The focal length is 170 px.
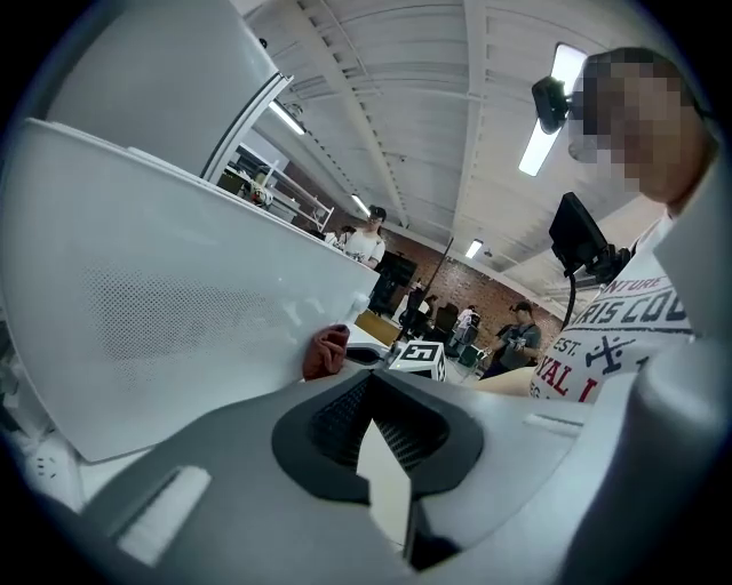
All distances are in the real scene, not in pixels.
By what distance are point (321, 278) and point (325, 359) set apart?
143mm

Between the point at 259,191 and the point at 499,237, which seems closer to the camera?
the point at 259,191

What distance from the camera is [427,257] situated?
448.2cm

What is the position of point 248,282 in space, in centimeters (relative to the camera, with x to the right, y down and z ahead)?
(-9.5, -0.6, 12.4)

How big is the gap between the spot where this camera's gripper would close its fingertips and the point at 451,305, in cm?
332.1

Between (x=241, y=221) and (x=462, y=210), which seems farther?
(x=462, y=210)

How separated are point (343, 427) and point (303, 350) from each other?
0.204 m

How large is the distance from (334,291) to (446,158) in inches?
110.44

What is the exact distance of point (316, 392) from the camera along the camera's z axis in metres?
0.076

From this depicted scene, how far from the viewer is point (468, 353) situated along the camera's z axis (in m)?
3.510

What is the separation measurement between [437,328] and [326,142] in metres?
4.215

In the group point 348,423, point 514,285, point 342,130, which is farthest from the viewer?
point 514,285

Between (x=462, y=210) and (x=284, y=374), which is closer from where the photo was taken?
(x=284, y=374)

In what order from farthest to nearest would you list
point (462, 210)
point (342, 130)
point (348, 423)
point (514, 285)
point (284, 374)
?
1. point (514, 285)
2. point (462, 210)
3. point (342, 130)
4. point (284, 374)
5. point (348, 423)

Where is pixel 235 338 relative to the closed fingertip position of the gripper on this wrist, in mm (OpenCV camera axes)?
(-129, -8, 24)

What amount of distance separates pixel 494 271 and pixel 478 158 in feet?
11.122

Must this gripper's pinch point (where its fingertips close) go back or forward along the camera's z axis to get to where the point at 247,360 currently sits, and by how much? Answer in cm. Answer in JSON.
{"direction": "forward", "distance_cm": 4.9}

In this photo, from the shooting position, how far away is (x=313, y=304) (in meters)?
0.221

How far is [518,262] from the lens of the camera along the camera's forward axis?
3.264 metres

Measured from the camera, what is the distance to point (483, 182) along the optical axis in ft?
6.521

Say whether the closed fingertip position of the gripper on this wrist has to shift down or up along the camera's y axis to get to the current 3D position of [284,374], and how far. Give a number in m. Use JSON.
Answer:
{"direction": "down", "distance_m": 0.079}

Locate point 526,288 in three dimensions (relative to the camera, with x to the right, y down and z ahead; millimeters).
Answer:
(4464, -30, 3794)

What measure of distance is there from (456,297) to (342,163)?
436.1 centimetres

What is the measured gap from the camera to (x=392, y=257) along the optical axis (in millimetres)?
4579

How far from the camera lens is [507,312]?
12.714 ft

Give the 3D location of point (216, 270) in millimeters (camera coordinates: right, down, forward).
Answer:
(-102, -13, 96)

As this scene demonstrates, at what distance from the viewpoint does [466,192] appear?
2.229 m
